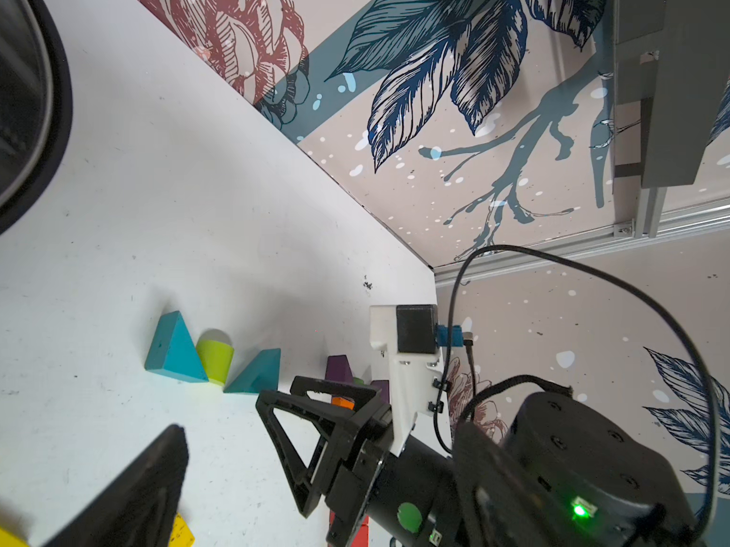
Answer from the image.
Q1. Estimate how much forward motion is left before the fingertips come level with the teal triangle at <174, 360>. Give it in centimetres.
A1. 11.3 centimeters

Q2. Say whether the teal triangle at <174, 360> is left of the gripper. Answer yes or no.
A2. yes

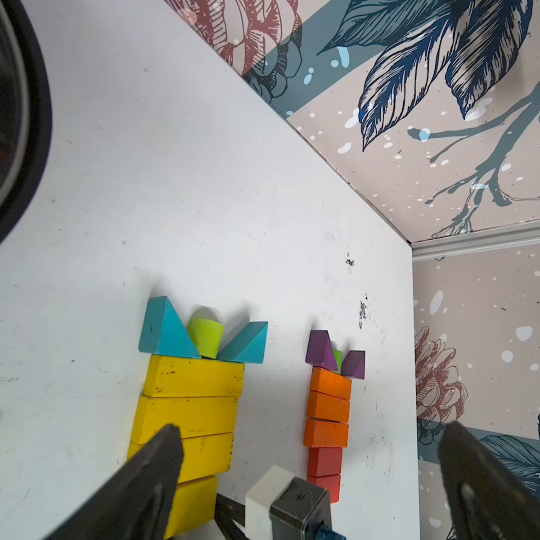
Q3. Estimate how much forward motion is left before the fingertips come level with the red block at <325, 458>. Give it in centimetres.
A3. 18.6 centimeters

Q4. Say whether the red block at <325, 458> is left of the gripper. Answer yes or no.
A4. no

